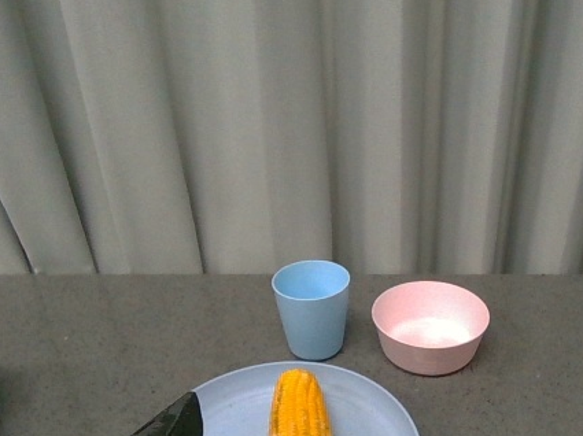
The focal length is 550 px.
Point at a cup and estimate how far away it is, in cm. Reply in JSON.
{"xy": [298, 280], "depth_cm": 57.7}
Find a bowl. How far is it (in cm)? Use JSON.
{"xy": [432, 324], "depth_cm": 60.8}
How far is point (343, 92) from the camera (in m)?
0.63
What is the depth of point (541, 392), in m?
0.52
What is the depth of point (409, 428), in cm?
44.2
